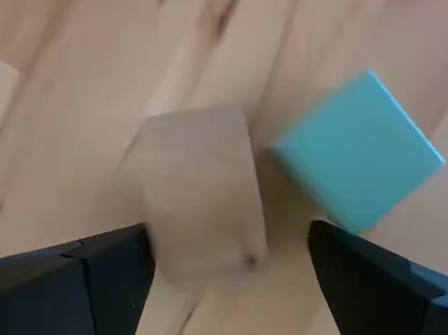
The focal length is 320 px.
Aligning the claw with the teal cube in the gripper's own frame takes 27 millimeters to the right and 35 millimeters up.
